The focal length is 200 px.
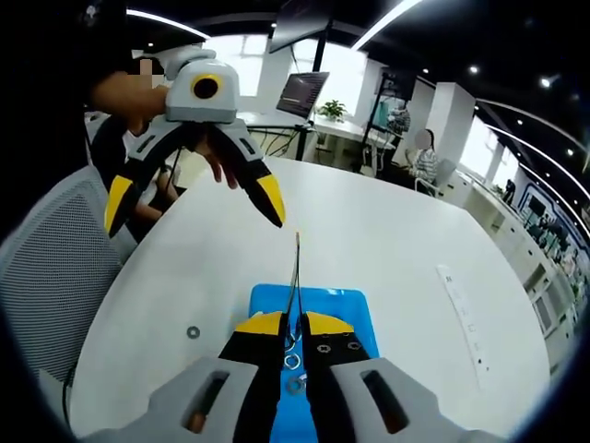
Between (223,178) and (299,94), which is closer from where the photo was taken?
(223,178)

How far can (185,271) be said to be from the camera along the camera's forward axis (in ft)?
0.771

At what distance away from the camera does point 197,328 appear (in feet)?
0.587

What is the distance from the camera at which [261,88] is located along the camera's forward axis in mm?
3284

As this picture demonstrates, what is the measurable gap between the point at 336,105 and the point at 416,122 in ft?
7.095

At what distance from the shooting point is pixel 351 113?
11.368 feet

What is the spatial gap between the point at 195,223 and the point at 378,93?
6.189 feet

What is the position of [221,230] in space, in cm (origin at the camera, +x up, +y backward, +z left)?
(-0.8, -31.9, 12.9)

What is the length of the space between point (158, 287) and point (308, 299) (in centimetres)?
19.7

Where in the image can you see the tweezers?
[295, 268]

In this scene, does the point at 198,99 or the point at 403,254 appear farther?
the point at 403,254

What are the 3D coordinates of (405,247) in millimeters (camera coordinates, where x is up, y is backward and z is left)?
(-48, -376, -236)

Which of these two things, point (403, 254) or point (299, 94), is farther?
point (299, 94)

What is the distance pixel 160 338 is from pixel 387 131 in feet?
6.340

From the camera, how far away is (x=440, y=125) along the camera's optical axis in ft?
8.943

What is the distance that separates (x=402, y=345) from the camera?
0.649 ft

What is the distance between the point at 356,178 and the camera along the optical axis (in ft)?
2.138

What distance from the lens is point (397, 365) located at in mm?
173
